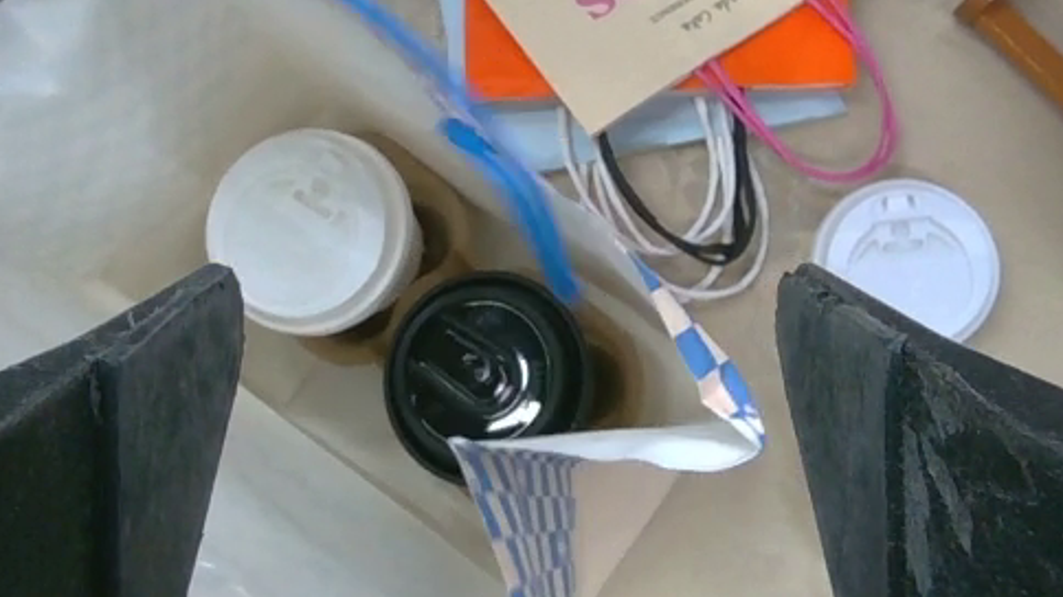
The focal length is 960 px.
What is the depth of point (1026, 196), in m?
0.502
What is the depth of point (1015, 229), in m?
0.498
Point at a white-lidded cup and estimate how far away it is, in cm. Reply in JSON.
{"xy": [310, 224], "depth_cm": 40.0}
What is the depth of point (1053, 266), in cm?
49.2
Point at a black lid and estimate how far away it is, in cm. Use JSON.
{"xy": [490, 358], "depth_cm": 38.7}
